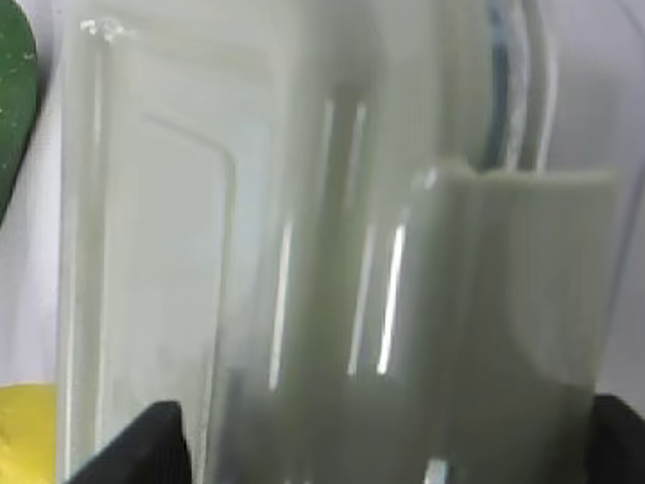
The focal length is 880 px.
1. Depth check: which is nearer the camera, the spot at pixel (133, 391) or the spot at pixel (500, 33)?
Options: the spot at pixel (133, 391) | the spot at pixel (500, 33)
the spot at pixel (500, 33)
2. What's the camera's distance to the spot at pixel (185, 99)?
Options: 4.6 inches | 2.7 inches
4.6 inches
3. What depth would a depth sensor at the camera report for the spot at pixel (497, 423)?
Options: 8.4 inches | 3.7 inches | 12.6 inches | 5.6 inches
3.7 inches
